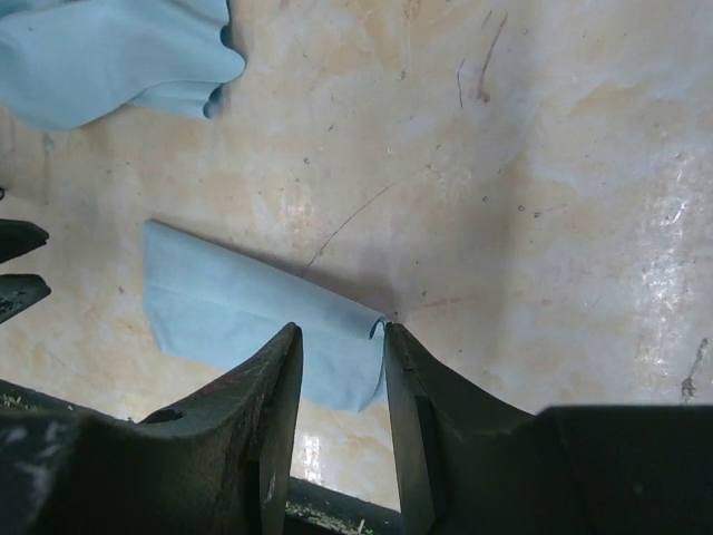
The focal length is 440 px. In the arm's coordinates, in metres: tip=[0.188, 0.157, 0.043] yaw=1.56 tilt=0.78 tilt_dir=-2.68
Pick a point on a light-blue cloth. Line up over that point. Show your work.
Light-blue cloth: at (216, 303)
Where the gripper would land: (366, 316)
Offset right in the image ≈ -0.087 m
Offset up in the image ≈ -0.009 m (as if seen from straight overhead; perspective puts the point's pixel above the landing spot)
Image right, in the arm's axes = (cos(yaw), sin(yaw)) = (cos(1.56), sin(1.56)) = (0.011, 1.000)
Image up, in the arm's axes = (-sin(yaw), cos(yaw)) = (-1.000, 0.011)
Move = offset right * image right + offset up * image up = -0.087 * (0.011, 1.000) + (-0.009) * (-1.000, 0.011) = (0.008, -0.087) m
New position = tip + move = (0.188, 0.157) + (0.008, -0.087) = (0.196, 0.070) m
Distance to move = sqrt(0.008^2 + (-0.087)^2) = 0.087 m
Lined up before moving (within 0.02 m)? 0.087 >= 0.02, so no
